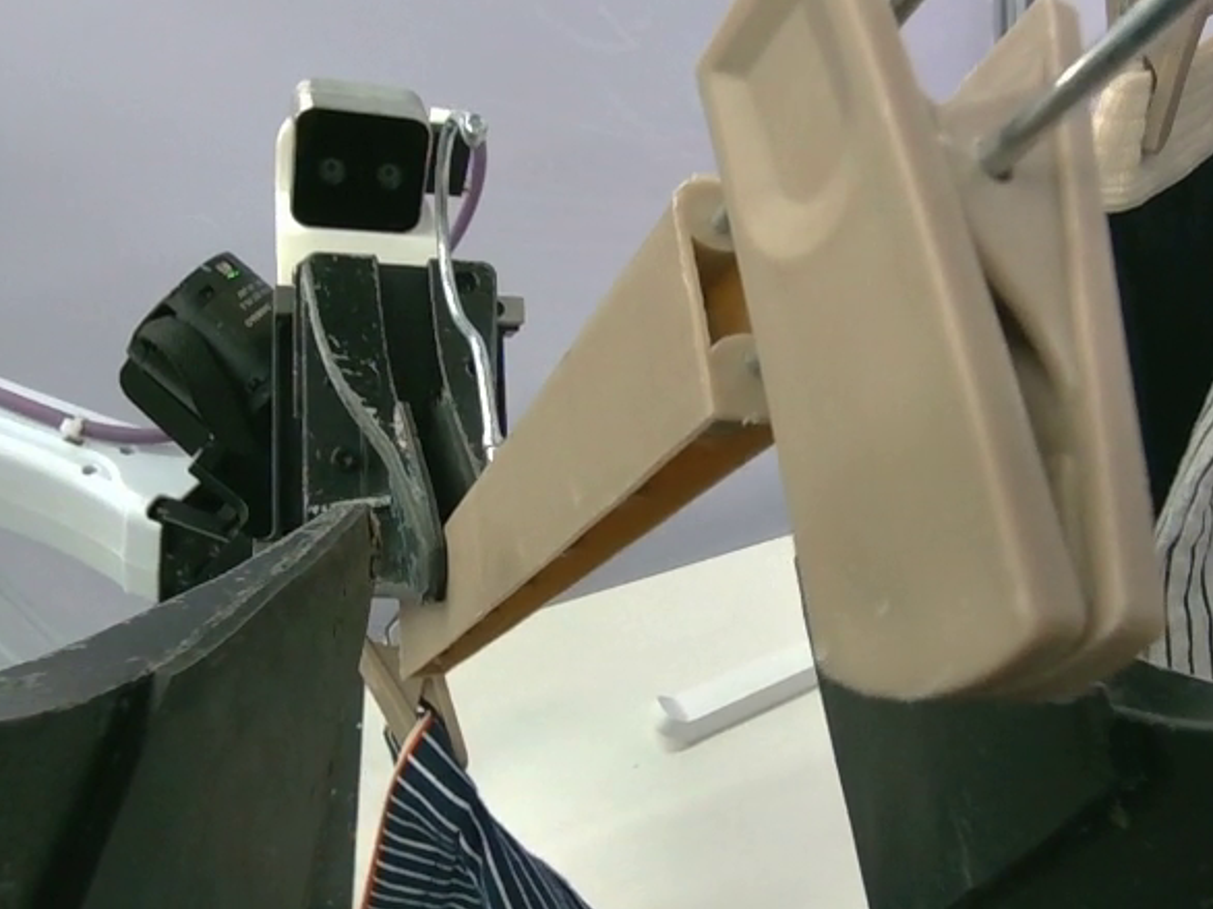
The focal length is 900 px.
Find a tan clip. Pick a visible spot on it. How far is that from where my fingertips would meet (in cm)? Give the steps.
Where the fingertips would meet: pixel (582, 518), depth ≈ 15.0 cm
Tan clip: pixel (928, 278), depth ≈ 5.6 cm
Forward = object depth - fingertip depth = 5.6 - 15.0 = -9.4 cm
Right of the fingertips ≈ 2.3 cm
Down from the fingertips ≈ -2.5 cm
Straight-line distance = sqrt(forward^2 + right^2 + down^2) = sqrt((-9.4)^2 + 2.3^2 + (-2.5)^2) = 10.0 cm
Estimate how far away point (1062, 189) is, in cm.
6.1
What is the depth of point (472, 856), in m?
0.247
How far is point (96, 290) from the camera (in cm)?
70.3
